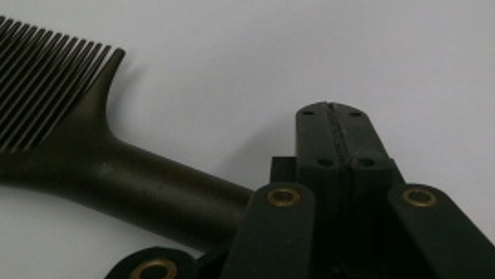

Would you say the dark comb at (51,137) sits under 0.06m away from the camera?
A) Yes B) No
B
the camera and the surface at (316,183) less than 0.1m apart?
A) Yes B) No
A
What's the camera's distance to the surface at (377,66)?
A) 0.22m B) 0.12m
B
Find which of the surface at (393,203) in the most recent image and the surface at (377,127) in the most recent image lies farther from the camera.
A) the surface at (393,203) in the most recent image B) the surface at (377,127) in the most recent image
B
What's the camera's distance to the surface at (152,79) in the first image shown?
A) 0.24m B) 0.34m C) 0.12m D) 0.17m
C
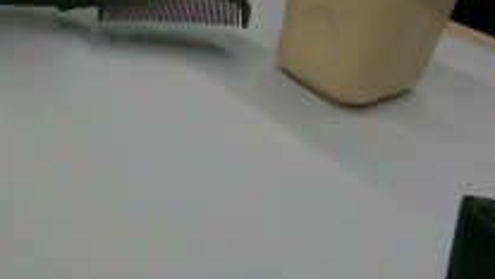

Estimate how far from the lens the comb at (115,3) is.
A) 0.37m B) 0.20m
A
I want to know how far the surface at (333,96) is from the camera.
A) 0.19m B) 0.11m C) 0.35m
C
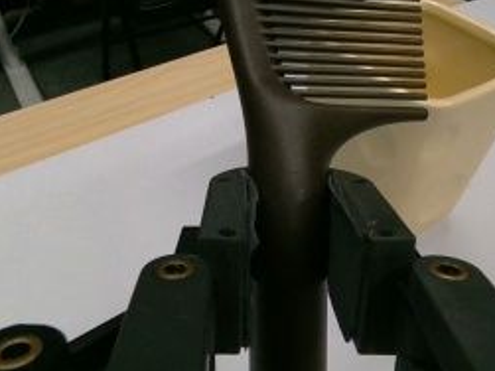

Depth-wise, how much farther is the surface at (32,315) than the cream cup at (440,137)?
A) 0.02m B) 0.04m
B
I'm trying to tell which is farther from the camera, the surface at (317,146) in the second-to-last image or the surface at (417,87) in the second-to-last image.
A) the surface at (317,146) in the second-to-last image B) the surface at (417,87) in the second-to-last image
B
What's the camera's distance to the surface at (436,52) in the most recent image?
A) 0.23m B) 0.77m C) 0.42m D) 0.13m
A
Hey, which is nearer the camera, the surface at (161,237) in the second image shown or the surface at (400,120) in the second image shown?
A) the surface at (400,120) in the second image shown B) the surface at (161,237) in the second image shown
B
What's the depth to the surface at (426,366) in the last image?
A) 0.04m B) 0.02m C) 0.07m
C
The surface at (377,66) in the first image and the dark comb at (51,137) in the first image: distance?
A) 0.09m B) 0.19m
A
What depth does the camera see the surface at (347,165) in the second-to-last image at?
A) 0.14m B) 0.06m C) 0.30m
C
